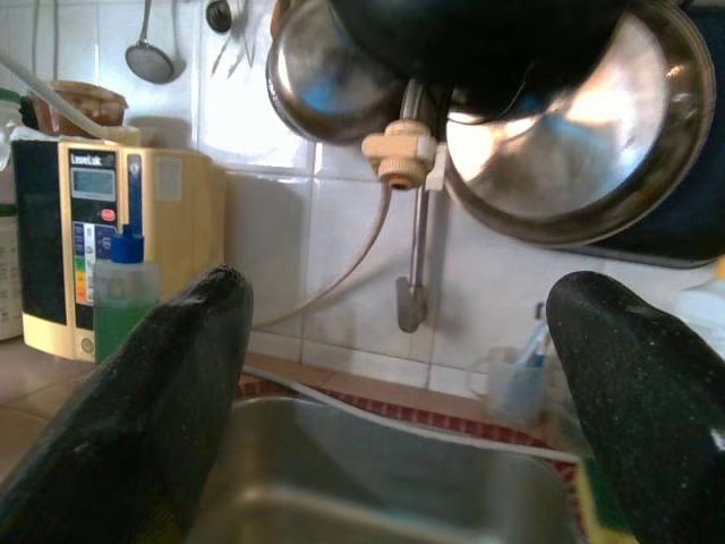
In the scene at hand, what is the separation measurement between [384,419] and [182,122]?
1.713 ft

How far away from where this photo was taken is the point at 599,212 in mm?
473

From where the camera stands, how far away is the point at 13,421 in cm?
47.0

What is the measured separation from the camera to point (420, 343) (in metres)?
0.626

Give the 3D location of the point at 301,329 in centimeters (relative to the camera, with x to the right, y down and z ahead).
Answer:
(-9.1, 9.5, 67.7)

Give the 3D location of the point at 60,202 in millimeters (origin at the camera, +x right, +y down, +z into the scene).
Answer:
(-364, -75, 546)

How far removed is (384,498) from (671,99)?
53.8 cm

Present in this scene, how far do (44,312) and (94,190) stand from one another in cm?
18.9

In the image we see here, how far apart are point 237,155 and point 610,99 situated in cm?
48.5

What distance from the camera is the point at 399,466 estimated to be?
22.08 inches

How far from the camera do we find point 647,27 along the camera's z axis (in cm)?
42.9

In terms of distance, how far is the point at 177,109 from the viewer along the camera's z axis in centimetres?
69.2

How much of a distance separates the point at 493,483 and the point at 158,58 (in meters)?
0.720

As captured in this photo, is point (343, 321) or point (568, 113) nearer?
point (568, 113)

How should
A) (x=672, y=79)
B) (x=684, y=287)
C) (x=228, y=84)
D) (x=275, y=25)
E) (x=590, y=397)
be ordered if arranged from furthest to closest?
(x=228, y=84)
(x=275, y=25)
(x=684, y=287)
(x=672, y=79)
(x=590, y=397)

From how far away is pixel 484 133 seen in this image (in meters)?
0.509

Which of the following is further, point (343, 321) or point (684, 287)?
point (343, 321)

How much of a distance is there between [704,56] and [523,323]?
0.332 m

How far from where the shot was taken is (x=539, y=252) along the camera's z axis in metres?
0.565

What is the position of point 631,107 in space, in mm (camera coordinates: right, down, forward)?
(255, -150, 432)

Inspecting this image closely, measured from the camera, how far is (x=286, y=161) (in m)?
0.653

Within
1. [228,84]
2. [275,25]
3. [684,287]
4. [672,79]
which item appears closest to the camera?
[672,79]

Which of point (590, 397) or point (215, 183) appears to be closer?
point (590, 397)
